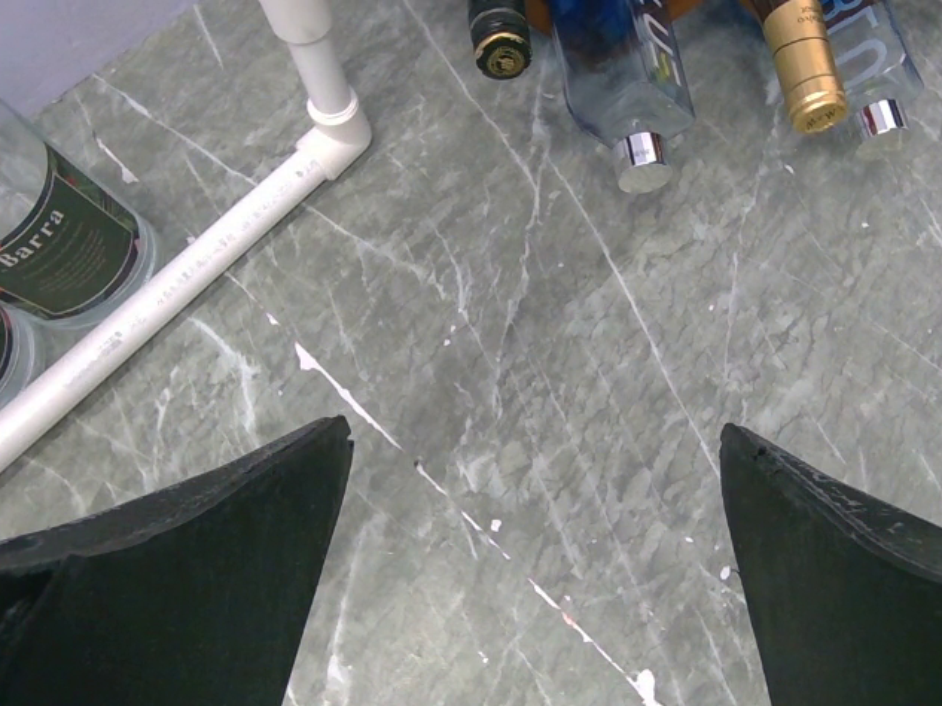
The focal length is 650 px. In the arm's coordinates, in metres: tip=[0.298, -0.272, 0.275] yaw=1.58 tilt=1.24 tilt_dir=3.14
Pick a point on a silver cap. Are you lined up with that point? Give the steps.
Silver cap: at (646, 172)
Spot straight below the gripper: (533, 535)
Gap right in the picture: about 0.063 m
Gap up in the picture: about 0.204 m
Picture right, in the arm's axes = (cos(yaw), sin(yaw)) = (cos(1.58), sin(1.58)) = (-0.009, 1.000)
Picture up, in the arm's axes = (-sin(yaw), cos(yaw)) = (-1.000, -0.009)
Move = gap right * picture right + gap up * picture up = 0.063 * (-0.009, 1.000) + 0.204 * (-1.000, -0.009) = (-0.205, 0.061) m
Target = tip + move = (0.298, -0.272) + (-0.205, 0.061) = (0.093, -0.211) m
Length of the move = sqrt((-0.205)^2 + 0.061^2) = 0.214 m
Lined up (within 0.02 m)? 0.214 >= 0.02, so no
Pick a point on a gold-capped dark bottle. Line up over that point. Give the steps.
Gold-capped dark bottle: at (511, 33)
Spot straight below the gripper: (533, 535)
Gap right in the picture: about -0.016 m
Gap up in the picture: about 0.218 m
Picture right, in the arm's axes = (cos(yaw), sin(yaw)) = (cos(1.58), sin(1.58)) = (-0.009, 1.000)
Picture up, in the arm's axes = (-sin(yaw), cos(yaw)) = (-1.000, -0.009)
Move = gap right * picture right + gap up * picture up = -0.016 * (-0.009, 1.000) + 0.218 * (-1.000, -0.009) = (-0.218, -0.018) m
Target = tip + move = (0.298, -0.272) + (-0.218, -0.018) = (0.080, -0.290) m
Length of the move = sqrt((-0.218)^2 + (-0.018)^2) = 0.219 m
Lined up already (within 0.02 m)? 0.219 >= 0.02, so no
